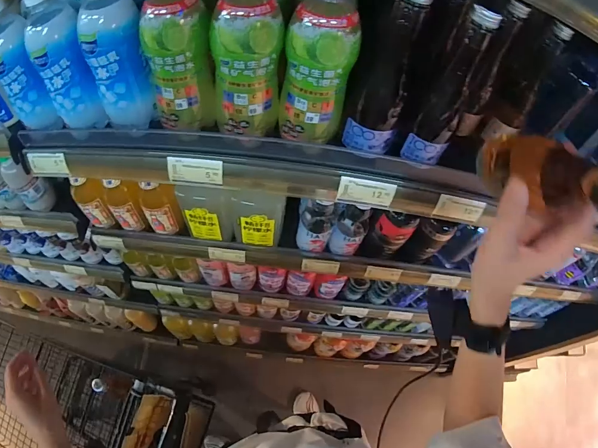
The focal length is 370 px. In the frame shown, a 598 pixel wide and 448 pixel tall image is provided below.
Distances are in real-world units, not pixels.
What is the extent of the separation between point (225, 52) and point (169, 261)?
0.584 meters

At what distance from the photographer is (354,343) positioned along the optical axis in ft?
3.927

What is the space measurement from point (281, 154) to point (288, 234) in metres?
0.276

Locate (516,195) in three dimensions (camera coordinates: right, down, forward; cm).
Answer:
(16.3, -2.5, 24.2)

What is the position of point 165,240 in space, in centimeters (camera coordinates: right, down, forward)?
(-23.5, 2.6, 61.6)

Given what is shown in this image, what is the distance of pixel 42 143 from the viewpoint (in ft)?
1.256

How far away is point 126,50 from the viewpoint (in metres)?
0.302

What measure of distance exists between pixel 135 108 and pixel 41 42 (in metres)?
0.133

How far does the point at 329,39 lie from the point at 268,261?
1.418 ft

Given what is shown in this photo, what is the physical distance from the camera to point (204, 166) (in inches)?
15.88

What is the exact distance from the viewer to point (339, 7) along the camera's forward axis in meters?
0.266

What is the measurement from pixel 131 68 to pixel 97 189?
10.68 inches

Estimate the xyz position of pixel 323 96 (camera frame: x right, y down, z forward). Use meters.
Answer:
(0.023, -0.121, 0.332)

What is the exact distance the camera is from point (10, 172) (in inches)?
17.82

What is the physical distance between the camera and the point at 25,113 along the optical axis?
0.332 metres

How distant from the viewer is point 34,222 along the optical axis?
0.577m

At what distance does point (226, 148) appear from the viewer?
39.8 centimetres
